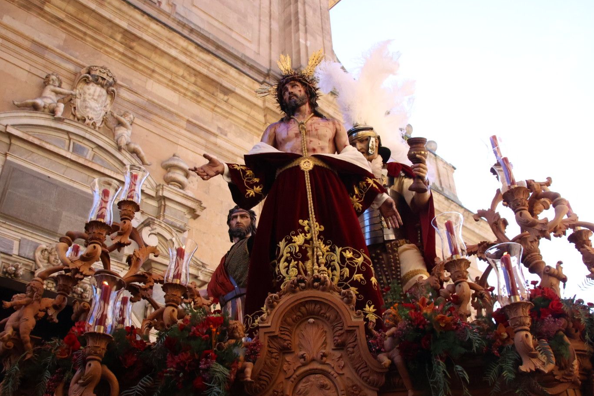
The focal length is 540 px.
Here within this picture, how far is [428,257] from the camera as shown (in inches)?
172

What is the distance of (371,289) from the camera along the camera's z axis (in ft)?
11.0

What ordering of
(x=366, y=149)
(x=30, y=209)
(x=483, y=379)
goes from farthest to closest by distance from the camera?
(x=30, y=209)
(x=366, y=149)
(x=483, y=379)

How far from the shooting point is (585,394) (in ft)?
8.35

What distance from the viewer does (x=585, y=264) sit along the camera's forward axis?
330 centimetres

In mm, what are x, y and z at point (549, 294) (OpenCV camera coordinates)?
(1293, 493, 2731)

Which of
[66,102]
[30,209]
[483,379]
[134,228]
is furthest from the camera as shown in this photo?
[66,102]

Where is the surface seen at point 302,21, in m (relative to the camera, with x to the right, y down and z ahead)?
(0.12, -4.13, 12.62)

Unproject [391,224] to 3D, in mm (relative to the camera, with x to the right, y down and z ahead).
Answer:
(746, 207, 4237)

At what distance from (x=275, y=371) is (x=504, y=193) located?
214cm

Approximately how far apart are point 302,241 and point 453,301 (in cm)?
105

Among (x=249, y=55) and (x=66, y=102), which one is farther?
(x=249, y=55)

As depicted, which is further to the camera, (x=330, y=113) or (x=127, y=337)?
(x=330, y=113)

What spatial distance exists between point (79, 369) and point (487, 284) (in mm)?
2527

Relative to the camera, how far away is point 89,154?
7326 mm

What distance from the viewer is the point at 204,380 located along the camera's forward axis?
252 cm

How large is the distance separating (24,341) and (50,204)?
4164mm

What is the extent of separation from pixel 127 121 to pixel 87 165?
1101 mm

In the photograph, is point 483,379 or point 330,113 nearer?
point 483,379

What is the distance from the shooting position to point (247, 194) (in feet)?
12.9

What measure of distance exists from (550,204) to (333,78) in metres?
2.66

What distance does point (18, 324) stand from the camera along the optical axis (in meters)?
2.84

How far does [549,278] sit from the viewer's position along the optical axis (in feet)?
10.5
